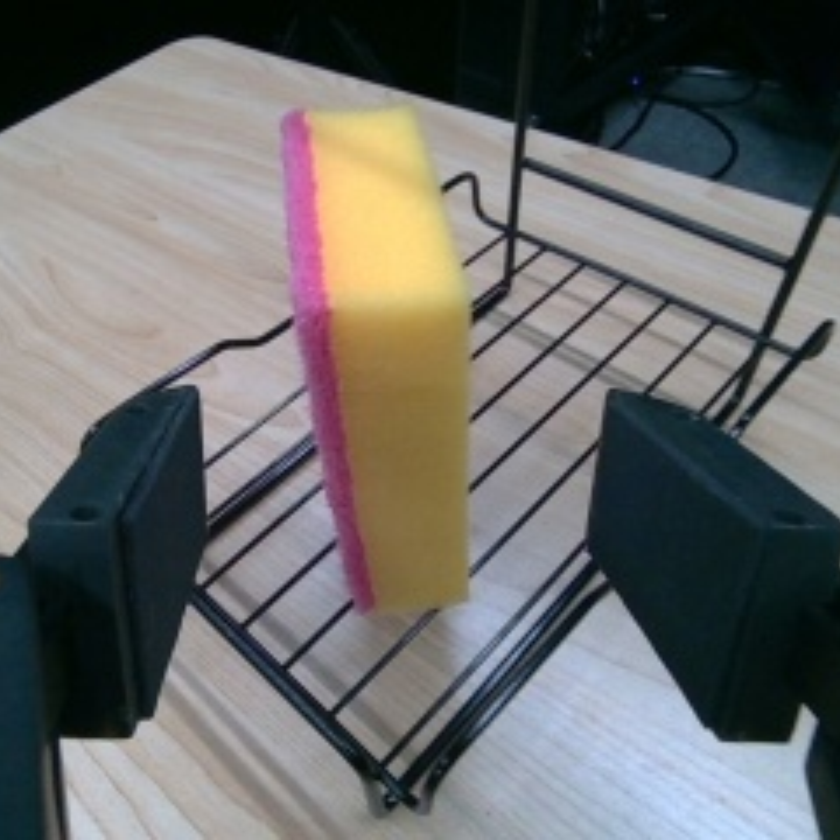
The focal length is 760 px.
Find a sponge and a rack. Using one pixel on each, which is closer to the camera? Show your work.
Sponge: pixel (379, 271), depth ≈ 12.7 cm
Rack: pixel (397, 684), depth ≈ 22.7 cm
Comparison: 12.7 < 22.7
Answer: sponge
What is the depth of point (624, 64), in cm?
155.8
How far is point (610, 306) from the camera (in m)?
0.326
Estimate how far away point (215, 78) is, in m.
0.521
